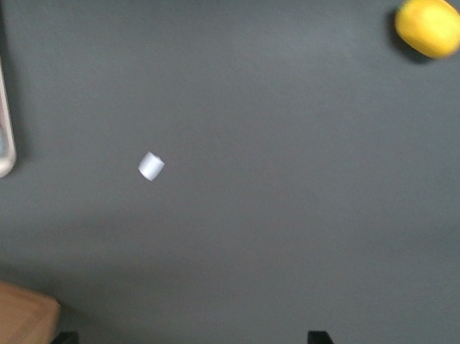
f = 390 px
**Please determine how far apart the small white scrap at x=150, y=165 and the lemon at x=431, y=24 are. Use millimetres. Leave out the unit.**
372

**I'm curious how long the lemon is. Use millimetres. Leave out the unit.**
88

